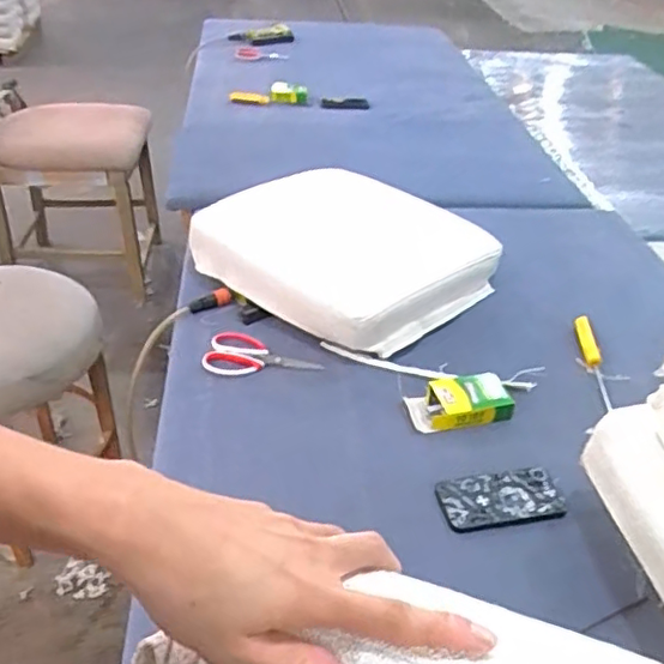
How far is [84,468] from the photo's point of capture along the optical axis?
1.074 ft

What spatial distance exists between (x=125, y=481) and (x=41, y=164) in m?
2.460

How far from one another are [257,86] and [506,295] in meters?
1.211

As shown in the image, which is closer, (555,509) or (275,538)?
(275,538)

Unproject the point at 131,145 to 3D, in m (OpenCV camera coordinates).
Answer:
(-0.735, -0.683, 2.524)

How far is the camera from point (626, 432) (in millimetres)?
827

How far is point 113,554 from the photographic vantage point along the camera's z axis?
1.007 feet

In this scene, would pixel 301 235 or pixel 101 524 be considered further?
pixel 301 235

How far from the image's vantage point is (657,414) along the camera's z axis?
0.834 m

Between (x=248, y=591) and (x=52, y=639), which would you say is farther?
(x=52, y=639)

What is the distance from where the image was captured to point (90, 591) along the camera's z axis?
159.2 cm

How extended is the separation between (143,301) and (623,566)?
210.8 centimetres

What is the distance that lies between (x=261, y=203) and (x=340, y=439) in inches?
24.64

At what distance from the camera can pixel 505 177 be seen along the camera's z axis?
1.866 metres

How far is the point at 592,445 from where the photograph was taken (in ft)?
2.780

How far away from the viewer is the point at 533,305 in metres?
1.339

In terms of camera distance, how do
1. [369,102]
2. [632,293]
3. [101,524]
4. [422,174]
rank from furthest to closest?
[369,102]
[422,174]
[632,293]
[101,524]

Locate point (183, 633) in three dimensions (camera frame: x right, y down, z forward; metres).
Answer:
(-0.068, 0.139, 0.317)

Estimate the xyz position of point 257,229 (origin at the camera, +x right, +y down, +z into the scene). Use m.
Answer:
(-0.156, -0.214, 1.438)

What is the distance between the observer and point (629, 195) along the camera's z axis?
2.063m

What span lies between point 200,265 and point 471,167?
99.3 cm

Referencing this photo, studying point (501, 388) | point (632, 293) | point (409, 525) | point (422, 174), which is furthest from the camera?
point (422, 174)

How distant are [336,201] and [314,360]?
1.566 ft
